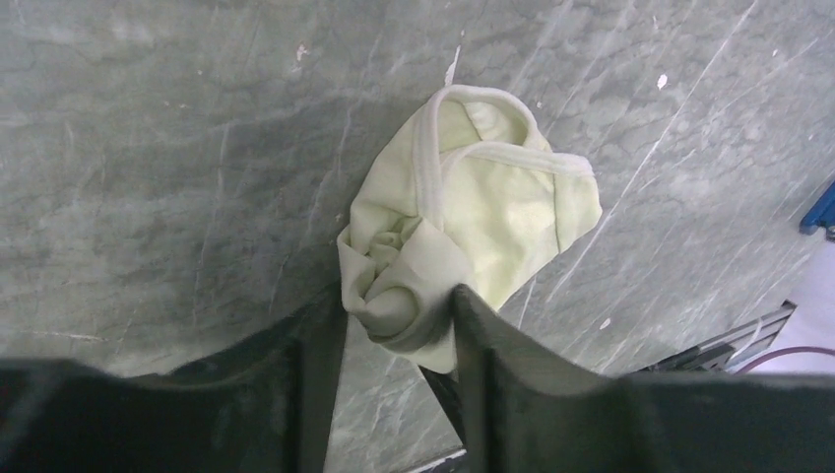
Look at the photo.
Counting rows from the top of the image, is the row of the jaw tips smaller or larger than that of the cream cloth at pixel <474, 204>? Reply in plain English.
The row number is larger for the jaw tips.
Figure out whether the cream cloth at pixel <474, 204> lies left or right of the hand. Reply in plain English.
Horizontally, the cream cloth at pixel <474, 204> is offset from the gripper to the right.
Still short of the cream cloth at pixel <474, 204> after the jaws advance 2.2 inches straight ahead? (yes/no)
no
